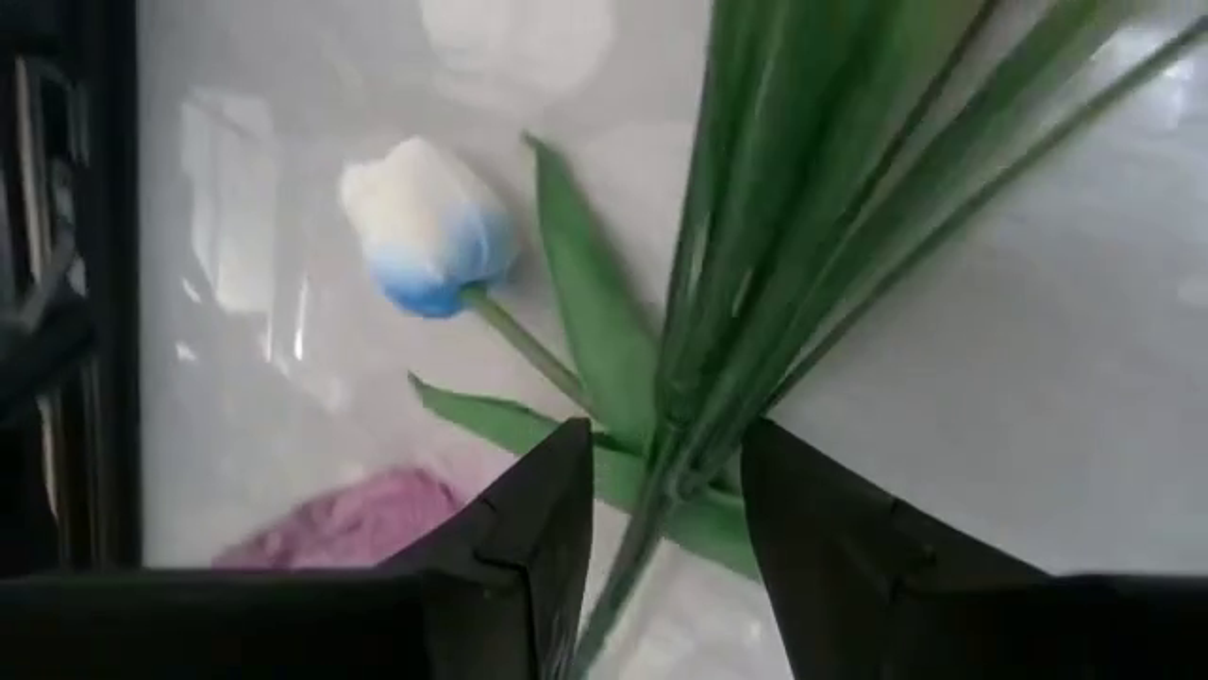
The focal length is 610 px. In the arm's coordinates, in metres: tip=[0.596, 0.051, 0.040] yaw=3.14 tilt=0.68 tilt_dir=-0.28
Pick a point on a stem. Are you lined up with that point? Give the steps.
Stem: at (531, 346)
Where the gripper would land if it went straight down: (718, 421)
Gap right in the image ≈ -0.057 m
Gap up in the image ≈ 0.008 m
Image right, in the arm's axes = (cos(yaw), sin(yaw)) = (cos(3.14), sin(3.14)) = (-1.000, 0.002)
Image up, in the arm's axes = (-sin(yaw), cos(yaw)) = (-0.002, -1.000)
Move = gap right × image right + gap up × image up = -0.057 × (-1.000, 0.002) + 0.008 × (-0.002, -1.000) = (0.057, -0.008) m
Goal = tip + move = (0.596, 0.051) + (0.057, -0.008) = (0.653, 0.043) m
Length of the move = √(0.057² + (-0.008)²) = 0.058 m
Lined up (within 0.02 m)? 0.058 ≥ 0.02, so no
